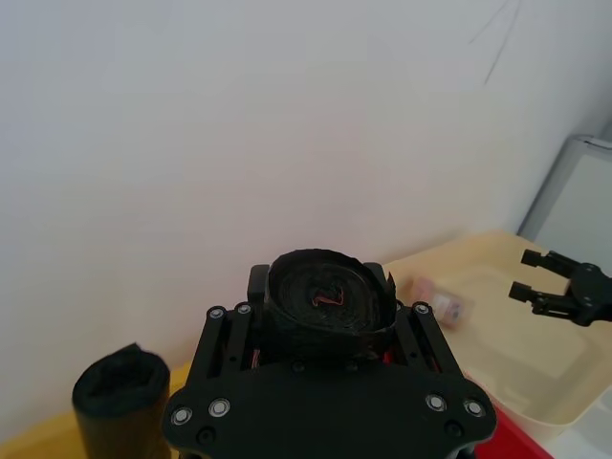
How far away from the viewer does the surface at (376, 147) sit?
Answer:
Maybe 0.404 m.
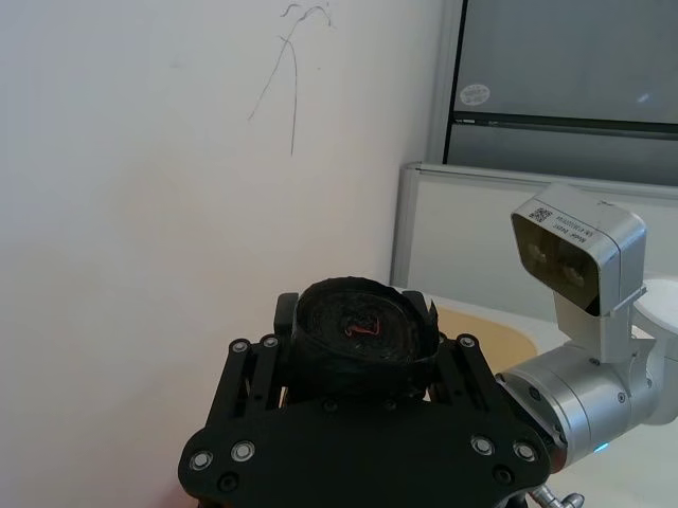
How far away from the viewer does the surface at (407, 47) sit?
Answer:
Maybe 0.808 m.
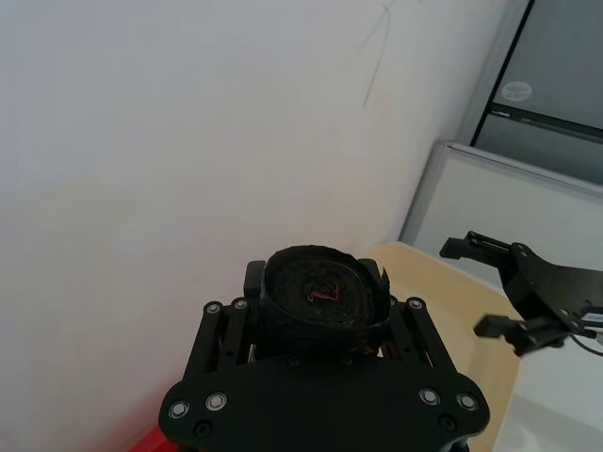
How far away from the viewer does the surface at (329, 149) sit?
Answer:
Maybe 0.435 m.
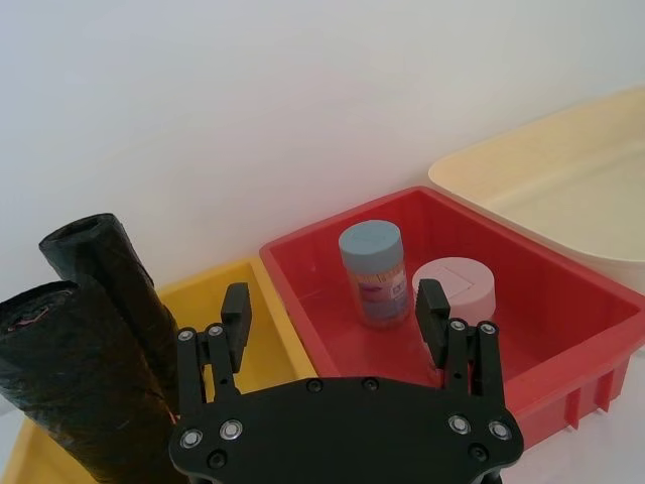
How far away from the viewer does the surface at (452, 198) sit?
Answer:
Maybe 0.386 m.
